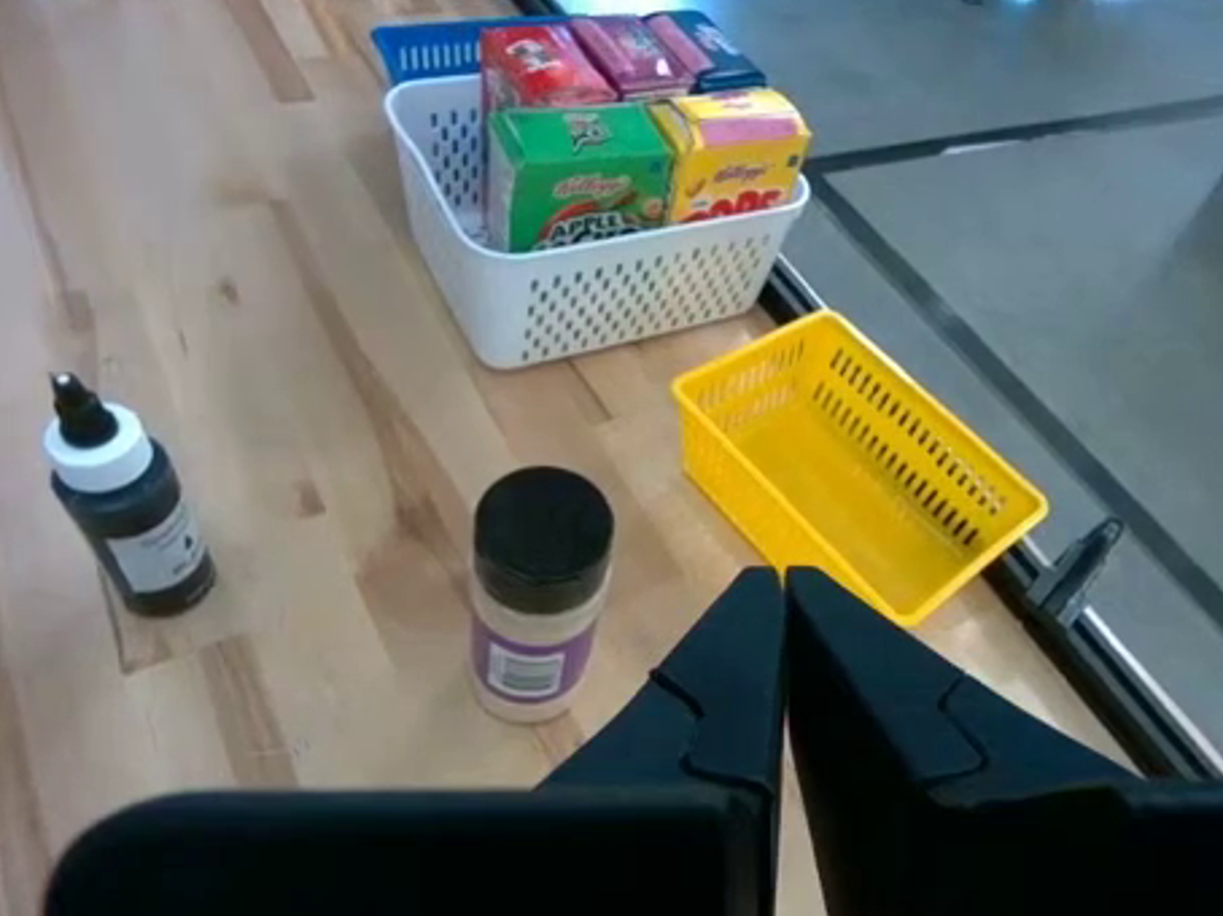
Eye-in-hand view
Would pushing the dark-lidded jar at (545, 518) to the left, as seen from the camera, move it toward the black dropper bottle at (114, 478)? Answer in JSON.
Answer: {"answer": "yes"}
Seen from the camera, does reaching the dark-lidded jar from its right put the hand between the black dropper bottle at (114, 478) and the dark-lidded jar? Answer in JSON.
Answer: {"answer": "no"}
